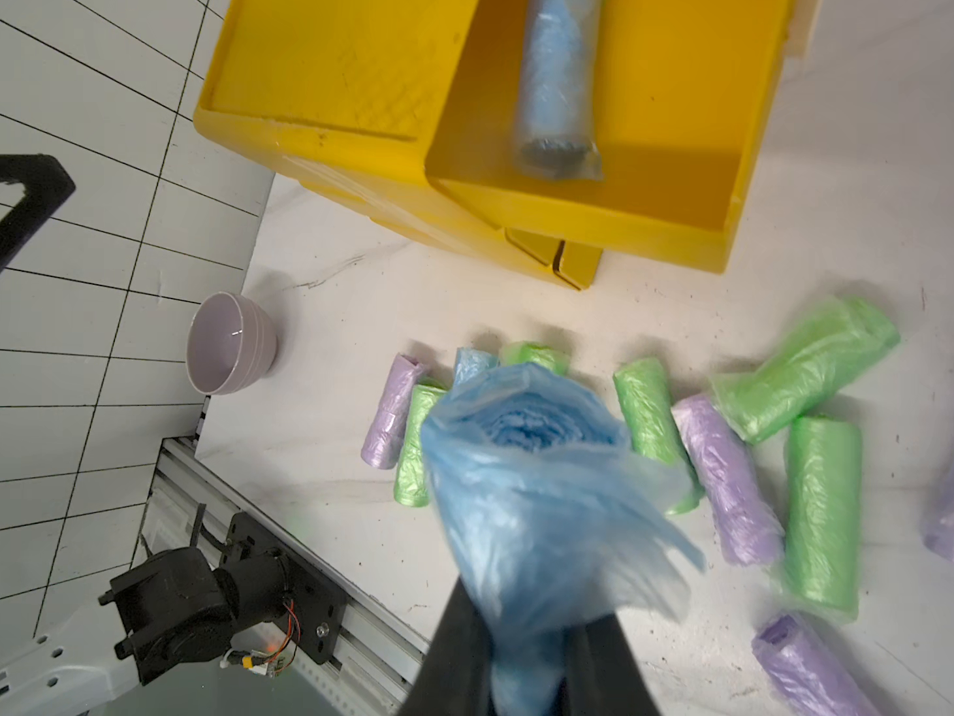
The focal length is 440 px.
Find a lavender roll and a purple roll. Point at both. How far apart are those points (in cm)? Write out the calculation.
Lavender roll: at (384, 439), depth ≈ 42.4 cm
Purple roll: at (749, 532), depth ≈ 27.7 cm
Gap in the image plane ≈ 28.0 cm
Depth gap = 42.4 - 27.7 = 14.7 cm
Total distance = sqrt(gap in the image plane^2 + depth gap^2) = sqrt(28.0^2 + 14.7^2) = 31.6 cm
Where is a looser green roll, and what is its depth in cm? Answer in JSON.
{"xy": [845, 336], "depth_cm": 27.2}
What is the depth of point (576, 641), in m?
0.071
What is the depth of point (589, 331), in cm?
38.1
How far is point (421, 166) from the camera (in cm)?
19.4
